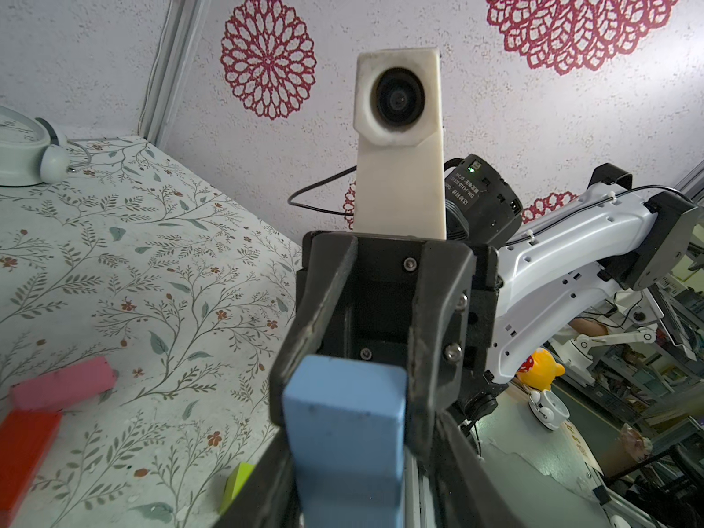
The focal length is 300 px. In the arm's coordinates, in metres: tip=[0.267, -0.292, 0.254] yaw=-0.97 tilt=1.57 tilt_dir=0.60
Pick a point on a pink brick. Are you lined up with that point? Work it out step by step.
Pink brick: pixel (49, 393)
Spot straight below the gripper: (374, 428)
Gap right in the image ≈ -0.171 m
Gap up in the image ≈ 0.112 m
Image right, in the arm's axes = (cos(yaw), sin(yaw)) = (cos(-0.97), sin(-0.97)) = (0.565, -0.825)
Image up, in the arm's axes = (-sin(yaw), cos(yaw)) = (0.825, 0.565)
Move = gap right × image right + gap up × image up = -0.171 × (0.565, -0.825) + 0.112 × (0.825, 0.565) = (-0.004, 0.204) m
Target = tip + move = (0.267, -0.292) + (-0.004, 0.204) = (0.263, -0.088) m
Length of the move = √((-0.004)² + 0.204²) = 0.204 m
Lined up (within 0.02 m)? 0.204 ≥ 0.02, so no
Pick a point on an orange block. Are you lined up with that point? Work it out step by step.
Orange block: pixel (32, 427)
Spot straight below the gripper: (374, 428)
Gap right in the image ≈ -0.159 m
Gap up in the image ≈ 0.083 m
Image right, in the arm's axes = (cos(yaw), sin(yaw)) = (cos(-0.97), sin(-0.97)) = (0.565, -0.825)
Image up, in the arm's axes = (-sin(yaw), cos(yaw)) = (0.825, 0.565)
Move = gap right × image right + gap up × image up = -0.159 × (0.565, -0.825) + 0.083 × (0.825, 0.565) = (-0.021, 0.178) m
Target = tip + move = (0.267, -0.292) + (-0.021, 0.178) = (0.246, -0.114) m
Length of the move = √((-0.021)² + 0.178²) = 0.179 m
Lined up (within 0.02 m)? 0.179 ≥ 0.02, so no
